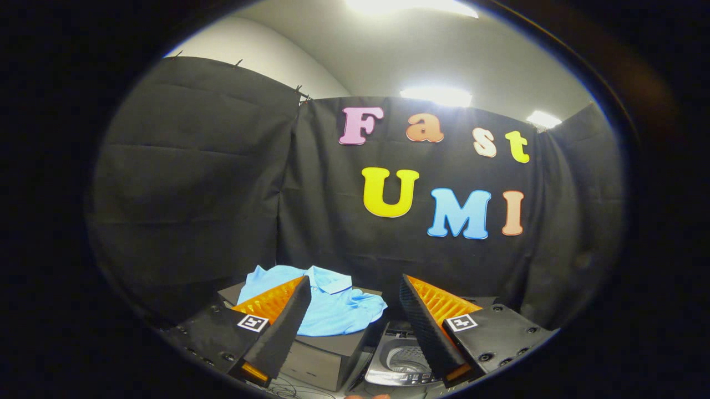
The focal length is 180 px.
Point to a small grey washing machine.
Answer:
(402,360)

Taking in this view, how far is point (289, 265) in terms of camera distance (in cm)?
94.1

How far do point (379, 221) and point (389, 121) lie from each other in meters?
0.704

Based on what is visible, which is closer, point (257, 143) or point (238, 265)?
point (238, 265)

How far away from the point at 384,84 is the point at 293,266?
2.969 metres

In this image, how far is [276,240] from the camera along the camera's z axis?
0.952 m

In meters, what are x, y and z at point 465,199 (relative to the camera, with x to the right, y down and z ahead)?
(0.579, -0.015, 0.864)

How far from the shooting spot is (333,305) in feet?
1.159

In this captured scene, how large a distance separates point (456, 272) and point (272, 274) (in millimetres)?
921

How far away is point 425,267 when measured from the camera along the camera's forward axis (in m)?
0.886

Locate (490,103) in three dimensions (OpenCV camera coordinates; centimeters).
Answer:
(204.7, -178.5, 176.6)

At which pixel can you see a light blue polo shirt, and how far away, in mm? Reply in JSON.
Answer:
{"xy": [333, 307], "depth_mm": 345}

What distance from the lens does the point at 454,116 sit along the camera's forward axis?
0.909m

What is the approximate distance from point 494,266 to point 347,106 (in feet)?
4.868

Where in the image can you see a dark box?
[319, 357]

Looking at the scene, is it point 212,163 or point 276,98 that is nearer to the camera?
point 212,163

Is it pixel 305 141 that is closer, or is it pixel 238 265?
pixel 238 265

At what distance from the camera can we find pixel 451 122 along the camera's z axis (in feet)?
2.990

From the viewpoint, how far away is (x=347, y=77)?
208.0 centimetres

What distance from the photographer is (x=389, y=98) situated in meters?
0.988
